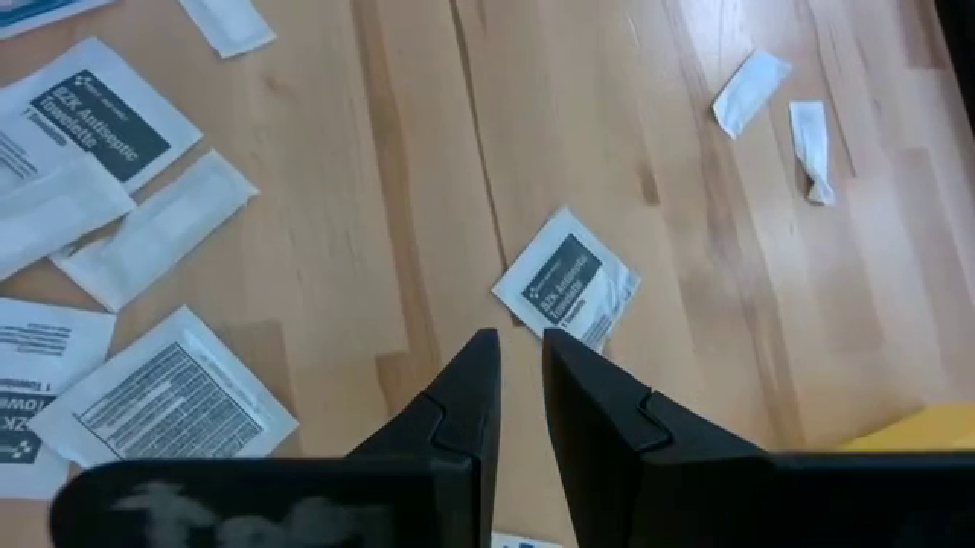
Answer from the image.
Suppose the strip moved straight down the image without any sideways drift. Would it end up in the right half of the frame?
Yes.
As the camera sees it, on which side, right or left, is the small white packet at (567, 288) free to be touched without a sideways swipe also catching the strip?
Left.
